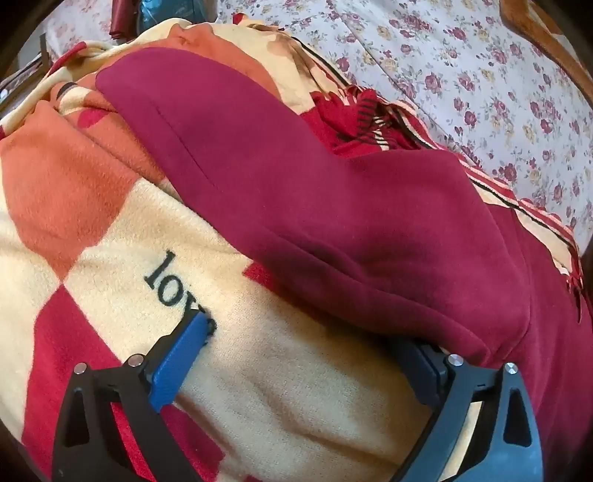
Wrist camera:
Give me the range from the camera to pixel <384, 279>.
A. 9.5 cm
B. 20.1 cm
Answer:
A.
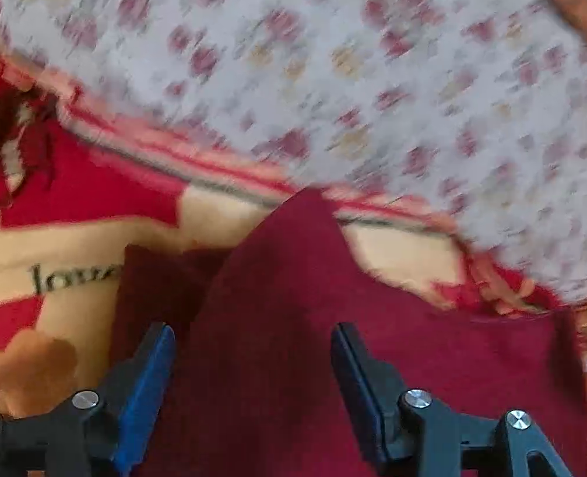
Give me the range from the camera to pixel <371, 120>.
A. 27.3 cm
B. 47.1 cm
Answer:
A.
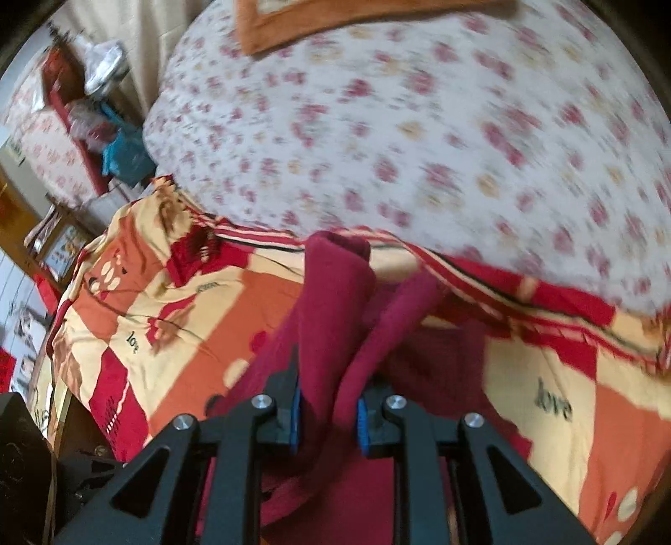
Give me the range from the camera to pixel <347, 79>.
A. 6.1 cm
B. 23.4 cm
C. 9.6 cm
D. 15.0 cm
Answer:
B.
